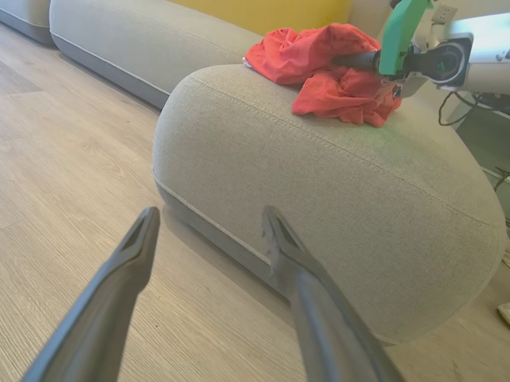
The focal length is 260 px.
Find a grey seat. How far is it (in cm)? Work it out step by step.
Pixel: (331, 185)
Edge pixels: (163, 109), (498, 266)
Size in pixels = √((498 - 163)² + (266 - 109)²) = 370 px
Actual size ≈ 55.7 cm
Depth = focal length · actual size / size in pixels = 260 · 55.7 / 370 = 39.1 cm
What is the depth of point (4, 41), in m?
1.39
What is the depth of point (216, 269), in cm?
55.9
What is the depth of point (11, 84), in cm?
99.1
